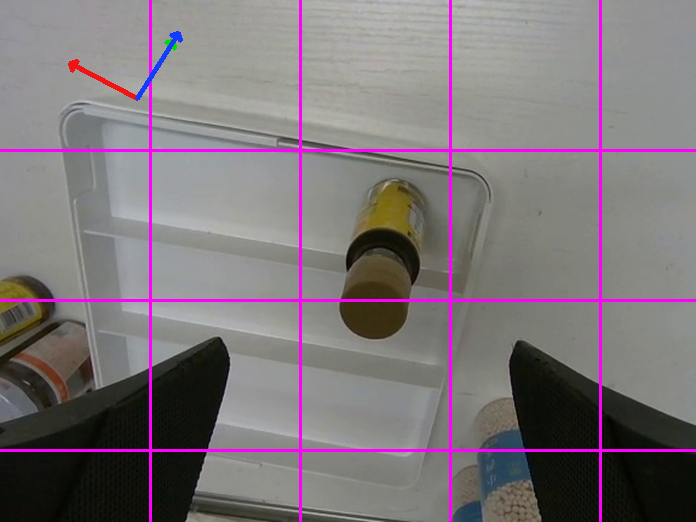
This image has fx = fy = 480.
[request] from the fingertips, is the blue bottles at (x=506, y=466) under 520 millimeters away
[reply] yes
